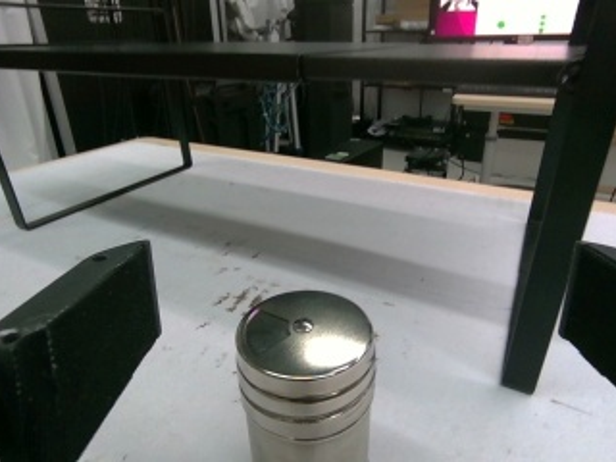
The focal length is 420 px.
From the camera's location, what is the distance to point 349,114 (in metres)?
2.61

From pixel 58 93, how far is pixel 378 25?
212.8cm

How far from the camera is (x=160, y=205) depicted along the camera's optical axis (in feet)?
1.38

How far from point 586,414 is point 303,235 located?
0.23m

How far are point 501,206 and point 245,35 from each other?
2.47m

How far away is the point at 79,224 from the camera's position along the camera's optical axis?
1.259 ft

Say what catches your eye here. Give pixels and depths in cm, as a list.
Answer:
- canister (307,376): 10.5 cm

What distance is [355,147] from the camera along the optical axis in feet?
6.16

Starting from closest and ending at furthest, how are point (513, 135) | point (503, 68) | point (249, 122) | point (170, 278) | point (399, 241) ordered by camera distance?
1. point (503, 68)
2. point (170, 278)
3. point (399, 241)
4. point (513, 135)
5. point (249, 122)

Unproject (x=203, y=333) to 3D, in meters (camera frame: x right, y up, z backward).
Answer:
(-0.060, -0.060, -0.243)

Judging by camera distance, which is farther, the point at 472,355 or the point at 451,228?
the point at 451,228

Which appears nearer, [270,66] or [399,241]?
[270,66]

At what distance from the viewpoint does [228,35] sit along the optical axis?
2524 mm

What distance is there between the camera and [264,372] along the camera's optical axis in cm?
10.7

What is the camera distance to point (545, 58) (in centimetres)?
15.0

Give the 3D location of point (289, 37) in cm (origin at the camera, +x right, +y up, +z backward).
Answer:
(-10.7, 114.8, -247.4)

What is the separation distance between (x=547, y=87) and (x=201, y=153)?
506 mm

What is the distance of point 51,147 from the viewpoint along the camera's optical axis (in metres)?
1.78
